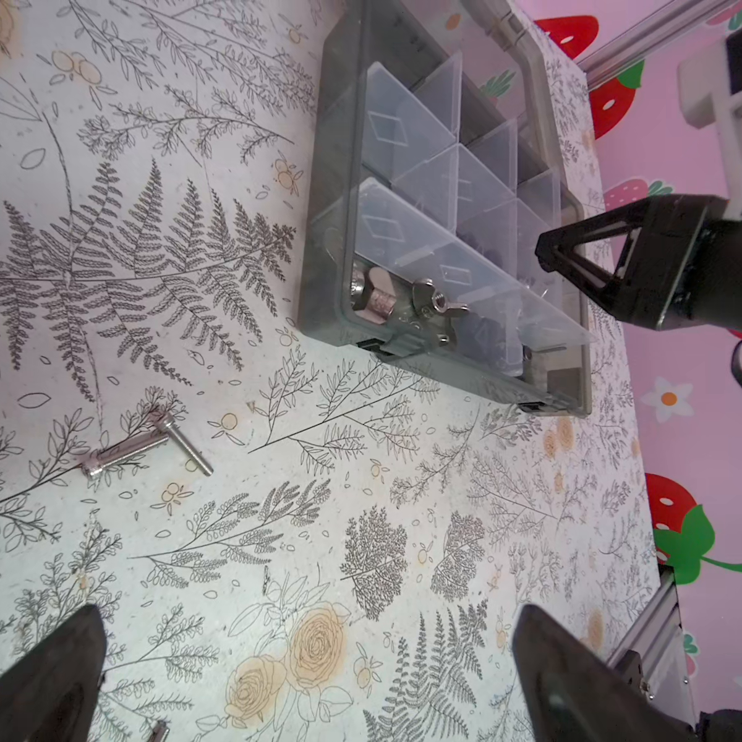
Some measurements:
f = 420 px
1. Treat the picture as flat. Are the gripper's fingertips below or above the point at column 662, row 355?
The gripper's fingertips appear below the point at column 662, row 355 in the picture.
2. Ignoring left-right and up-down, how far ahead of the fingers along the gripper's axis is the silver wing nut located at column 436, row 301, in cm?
23.8 cm in the pointing direction.
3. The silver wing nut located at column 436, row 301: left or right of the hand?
Right.
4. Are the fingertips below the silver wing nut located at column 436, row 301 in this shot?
Yes.
